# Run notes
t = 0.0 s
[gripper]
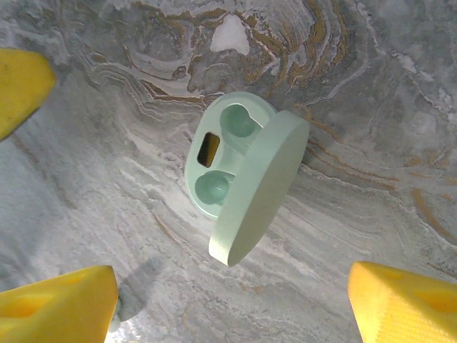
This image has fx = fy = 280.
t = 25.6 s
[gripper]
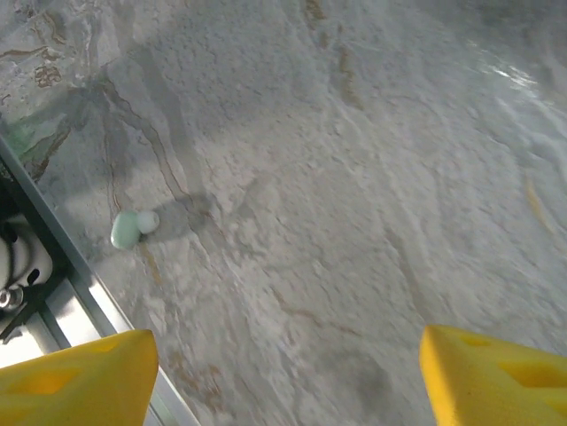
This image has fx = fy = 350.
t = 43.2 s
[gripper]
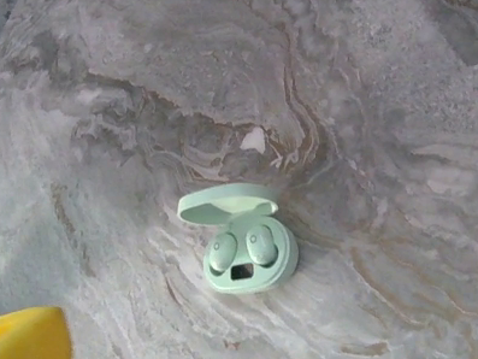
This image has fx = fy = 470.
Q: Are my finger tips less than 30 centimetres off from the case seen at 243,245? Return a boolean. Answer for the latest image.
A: true
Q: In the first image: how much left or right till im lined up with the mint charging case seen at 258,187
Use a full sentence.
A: Laterally, the mint charging case seen at 258,187 lies away from the gripper tips by 0.7 centimetres right.
